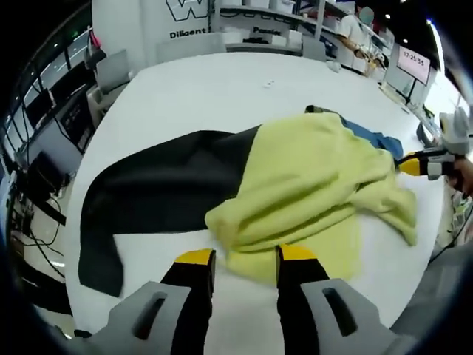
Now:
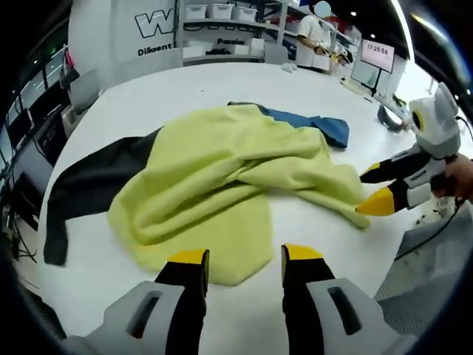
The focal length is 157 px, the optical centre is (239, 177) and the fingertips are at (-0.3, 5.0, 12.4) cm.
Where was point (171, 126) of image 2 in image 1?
[272, 127]
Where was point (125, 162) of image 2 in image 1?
[207, 164]
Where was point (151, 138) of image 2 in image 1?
[245, 138]
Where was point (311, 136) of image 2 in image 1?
[388, 160]
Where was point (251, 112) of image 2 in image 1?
[337, 122]
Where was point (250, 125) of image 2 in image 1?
[343, 138]
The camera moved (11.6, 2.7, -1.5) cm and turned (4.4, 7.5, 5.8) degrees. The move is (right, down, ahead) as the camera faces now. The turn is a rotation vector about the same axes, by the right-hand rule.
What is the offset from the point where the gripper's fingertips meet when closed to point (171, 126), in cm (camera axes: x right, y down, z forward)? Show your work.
Same point in image 1: (272, 127)
Lens distortion: too large to triangulate
Depth by eye ≈ 22.0 cm
Right of the camera ≈ -10.6 cm
Down from the camera ≈ -8.0 cm
From the fingertips = (right, down, depth) − fingertips = (-10.6, -8.0, 22.0) − (-0.3, 5.0, 12.4) = (-10.3, -13.0, 9.6) cm
Is that point where the fingertips would close? no
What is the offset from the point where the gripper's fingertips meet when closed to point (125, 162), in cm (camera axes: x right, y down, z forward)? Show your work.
Same point in image 1: (207, 164)
Lens distortion: too large to triangulate
Depth by eye ≈ 20.0 cm
Right of the camera ≈ -18.2 cm
Down from the camera ≈ -2.4 cm
From the fingertips = (right, down, depth) − fingertips = (-18.2, -2.4, 20.0) − (-0.3, 5.0, 12.4) = (-17.9, -7.4, 7.6) cm
Is that point where the fingertips would close? no
